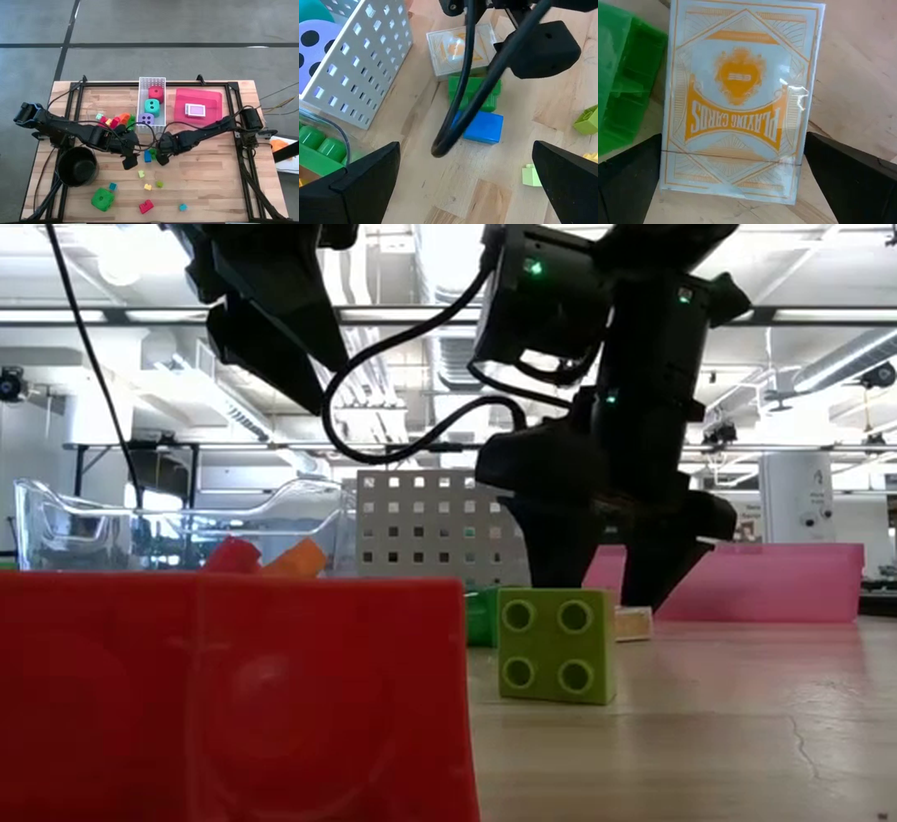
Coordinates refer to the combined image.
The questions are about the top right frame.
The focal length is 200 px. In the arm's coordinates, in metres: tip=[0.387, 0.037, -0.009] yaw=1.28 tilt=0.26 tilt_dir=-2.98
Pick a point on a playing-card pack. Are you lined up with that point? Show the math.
Playing-card pack: at (738, 103)
Spot straight below the gripper: (741, 145)
Error right in the image ≈ -0.001 m
Error up in the image ≈ 0.024 m
Image right, in the arm's axes = (cos(yaw), sin(yaw)) = (cos(1.28), sin(1.28)) = (0.287, 0.958)
Image up, in the arm's axes = (-sin(yaw), cos(yaw)) = (-0.958, 0.287)
Move = error right * image right + error up * image up = -0.001 * (0.287, 0.958) + 0.024 * (-0.958, 0.287) = (-0.023, 0.006) m
Goal = tip + move = (0.387, 0.037) + (-0.023, 0.006) = (0.364, 0.043) m
Distance to move = sqrt((-0.023)^2 + 0.006^2) = 0.024 m
Lined up (within 0.02 m)? 0.024 >= 0.02, so no
